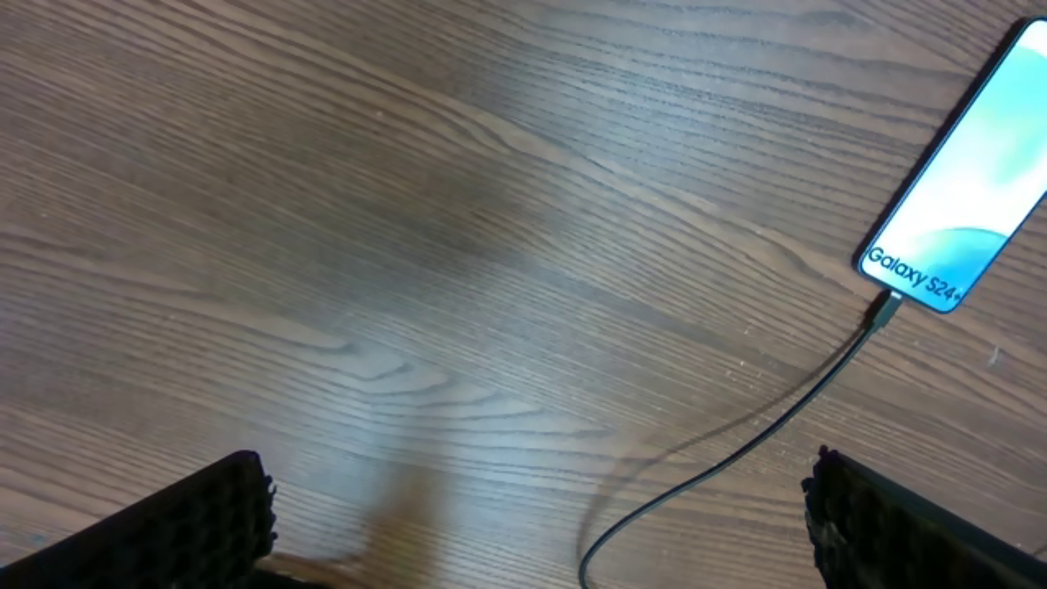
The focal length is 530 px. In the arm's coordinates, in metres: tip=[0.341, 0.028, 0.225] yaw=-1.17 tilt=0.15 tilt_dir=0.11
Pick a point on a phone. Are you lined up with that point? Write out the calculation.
Phone: at (972, 193)
Where the gripper would land: (506, 231)
Error right in the picture ≈ 0.274 m
Error up in the picture ≈ 0.026 m
Picture right, in the arm's axes = (cos(yaw), sin(yaw)) = (cos(-1.17), sin(-1.17)) = (0.390, -0.921)
Picture up, in the arm's axes = (-sin(yaw), cos(yaw)) = (0.921, 0.390)
Move = error right × picture right + error up × picture up = 0.274 × (0.390, -0.921) + 0.026 × (0.921, 0.390) = (0.131, -0.242) m
Goal = tip + move = (0.341, 0.028) + (0.131, -0.242) = (0.472, -0.214) m
Distance to move = √(0.131² + (-0.242)²) = 0.275 m
Lined up (within 0.02 m)? 0.275 ≥ 0.02, so no
